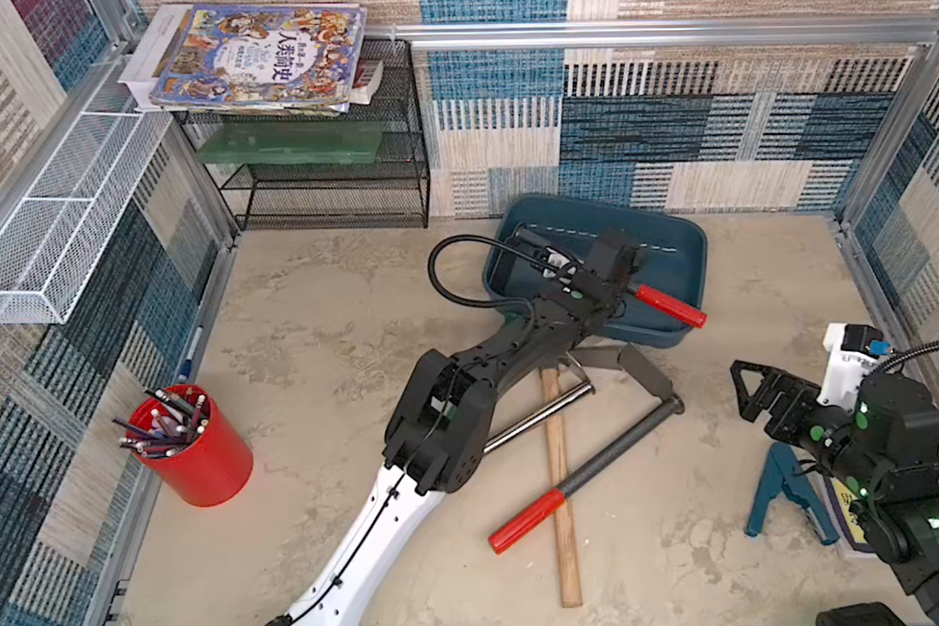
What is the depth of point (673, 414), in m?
0.96
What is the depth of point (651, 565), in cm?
84.7
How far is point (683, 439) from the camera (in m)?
0.96
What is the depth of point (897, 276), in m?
1.14
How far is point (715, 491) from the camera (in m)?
0.91
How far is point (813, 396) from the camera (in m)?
0.67
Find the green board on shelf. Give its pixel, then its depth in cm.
(235, 141), 101.2 cm
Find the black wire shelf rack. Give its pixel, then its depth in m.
(380, 194), 1.216 m
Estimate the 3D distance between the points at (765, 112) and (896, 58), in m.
0.20
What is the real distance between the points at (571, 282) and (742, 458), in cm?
36.2
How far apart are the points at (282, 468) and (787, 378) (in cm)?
68.5
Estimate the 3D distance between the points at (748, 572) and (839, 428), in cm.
29.6
